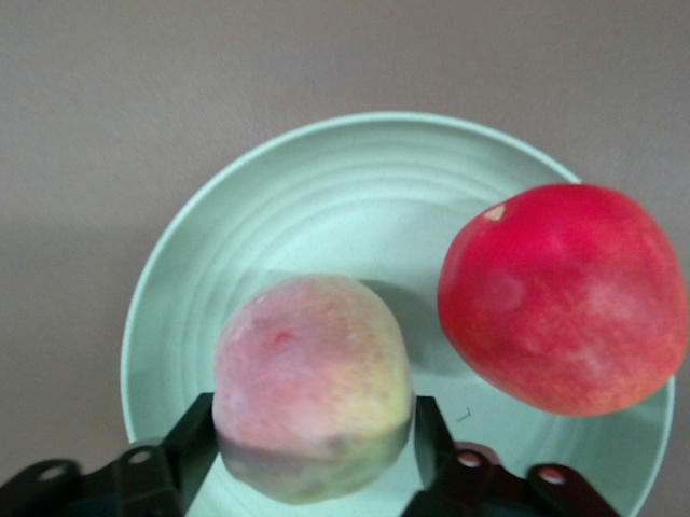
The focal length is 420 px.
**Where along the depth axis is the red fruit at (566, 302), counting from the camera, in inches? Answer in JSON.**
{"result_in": 4.4}

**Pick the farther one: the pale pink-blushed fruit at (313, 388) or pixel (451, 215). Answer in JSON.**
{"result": "pixel (451, 215)"}

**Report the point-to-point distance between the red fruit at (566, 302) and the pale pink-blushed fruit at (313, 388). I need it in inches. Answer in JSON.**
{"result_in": 2.9}

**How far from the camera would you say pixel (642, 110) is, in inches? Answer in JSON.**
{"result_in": 7.1}

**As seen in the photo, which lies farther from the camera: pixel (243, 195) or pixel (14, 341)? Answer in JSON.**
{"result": "pixel (14, 341)"}

